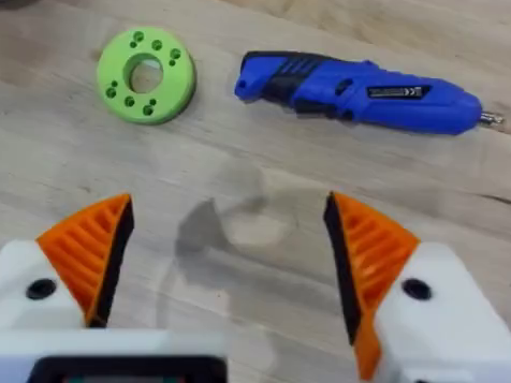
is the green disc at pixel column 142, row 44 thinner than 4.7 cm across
no
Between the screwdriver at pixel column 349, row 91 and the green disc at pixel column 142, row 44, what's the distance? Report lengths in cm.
18.8 cm
